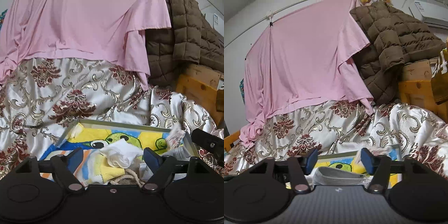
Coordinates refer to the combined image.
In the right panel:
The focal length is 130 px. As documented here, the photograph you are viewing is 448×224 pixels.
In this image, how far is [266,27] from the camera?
982 millimetres

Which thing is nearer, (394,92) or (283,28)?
(394,92)

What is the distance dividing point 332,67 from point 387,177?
100.1cm

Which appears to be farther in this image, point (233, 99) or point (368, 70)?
point (233, 99)

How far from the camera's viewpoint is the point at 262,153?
20.50 inches

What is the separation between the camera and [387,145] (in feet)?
1.192

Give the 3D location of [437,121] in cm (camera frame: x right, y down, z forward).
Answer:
(28.2, 2.3, 27.2)

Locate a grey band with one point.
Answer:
(338, 174)

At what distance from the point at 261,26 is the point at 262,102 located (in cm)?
86.5

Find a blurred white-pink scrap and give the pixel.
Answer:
[381,149]

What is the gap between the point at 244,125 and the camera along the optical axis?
3.802 feet

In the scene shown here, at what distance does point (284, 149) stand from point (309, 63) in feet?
2.340

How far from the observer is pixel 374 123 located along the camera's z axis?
518 millimetres

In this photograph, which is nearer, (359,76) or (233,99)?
(359,76)

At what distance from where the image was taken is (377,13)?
1.648 ft

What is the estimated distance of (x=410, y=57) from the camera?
48.7 cm

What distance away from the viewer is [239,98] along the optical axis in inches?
44.33

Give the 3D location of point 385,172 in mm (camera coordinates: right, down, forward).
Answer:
(30, 36, 67)

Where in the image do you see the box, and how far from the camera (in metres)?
(338,154), 0.405 metres

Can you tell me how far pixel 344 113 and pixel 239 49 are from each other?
1420 mm
